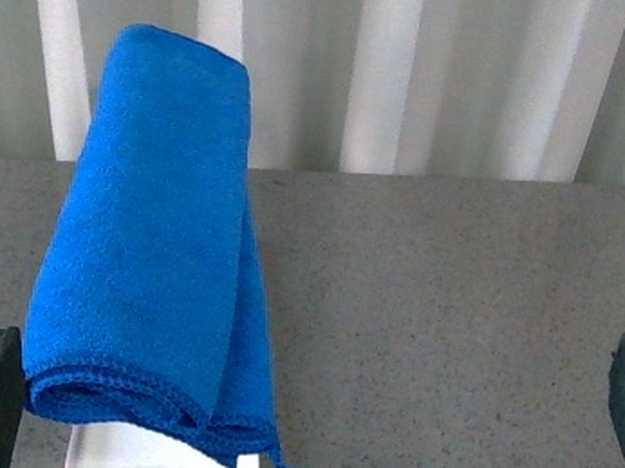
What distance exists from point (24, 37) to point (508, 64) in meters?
0.455

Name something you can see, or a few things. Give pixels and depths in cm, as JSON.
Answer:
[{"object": "towel", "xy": [147, 234], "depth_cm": 34.1}, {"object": "white tray", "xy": [141, 465], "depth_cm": 40.3}]

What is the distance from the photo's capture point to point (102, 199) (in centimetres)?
35.0

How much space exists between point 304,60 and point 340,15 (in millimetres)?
52

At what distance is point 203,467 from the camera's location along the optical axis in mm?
406

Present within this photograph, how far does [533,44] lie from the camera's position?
0.682 metres

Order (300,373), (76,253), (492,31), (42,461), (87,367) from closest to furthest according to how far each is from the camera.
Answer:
(87,367) < (76,253) < (42,461) < (300,373) < (492,31)

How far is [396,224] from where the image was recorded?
0.647 m

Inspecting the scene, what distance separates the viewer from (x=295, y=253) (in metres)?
0.593

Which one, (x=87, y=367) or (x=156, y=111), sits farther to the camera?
(x=156, y=111)

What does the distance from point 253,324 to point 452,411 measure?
16.8cm

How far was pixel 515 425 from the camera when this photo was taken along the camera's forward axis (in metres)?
0.463

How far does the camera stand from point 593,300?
582 millimetres

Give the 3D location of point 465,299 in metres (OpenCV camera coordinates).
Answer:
(0.115, 0.049, 0.566)

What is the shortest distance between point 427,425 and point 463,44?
37.3 centimetres

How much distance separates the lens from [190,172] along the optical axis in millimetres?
389

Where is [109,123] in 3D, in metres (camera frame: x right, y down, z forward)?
(-0.117, -0.063, 0.403)

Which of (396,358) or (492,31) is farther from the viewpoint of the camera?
(492,31)
